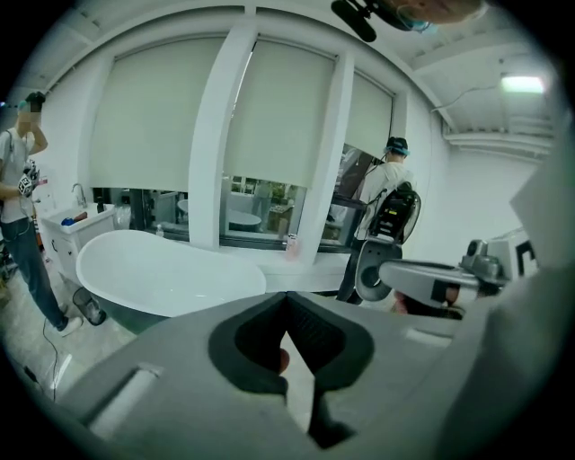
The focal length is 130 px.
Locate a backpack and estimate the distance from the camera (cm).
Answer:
(393, 196), 74.9 cm

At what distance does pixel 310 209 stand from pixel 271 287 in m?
0.829

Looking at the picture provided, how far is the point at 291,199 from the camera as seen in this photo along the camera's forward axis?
1.536 meters

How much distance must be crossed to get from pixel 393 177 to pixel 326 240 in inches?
47.66

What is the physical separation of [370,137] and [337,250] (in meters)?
1.350

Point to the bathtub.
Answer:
[153, 269]

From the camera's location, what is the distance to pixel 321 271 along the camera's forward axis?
1303 millimetres

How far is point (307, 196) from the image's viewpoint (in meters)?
1.284

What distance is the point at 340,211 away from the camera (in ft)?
5.985

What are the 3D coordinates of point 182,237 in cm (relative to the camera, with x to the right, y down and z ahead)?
(-116.0, 7.8, 126.7)

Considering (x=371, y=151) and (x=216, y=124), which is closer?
(x=216, y=124)

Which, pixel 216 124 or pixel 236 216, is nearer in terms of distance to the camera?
pixel 216 124

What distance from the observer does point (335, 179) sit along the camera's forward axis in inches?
40.10

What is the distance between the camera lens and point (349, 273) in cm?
111.6

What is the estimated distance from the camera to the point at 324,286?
1372 millimetres

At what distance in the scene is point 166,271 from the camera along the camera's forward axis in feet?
3.002

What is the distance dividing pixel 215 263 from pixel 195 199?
0.531 meters

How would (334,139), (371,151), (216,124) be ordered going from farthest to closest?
(371,151) > (334,139) > (216,124)

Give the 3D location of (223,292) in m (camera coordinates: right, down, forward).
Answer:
(-0.577, 0.548, 1.069)
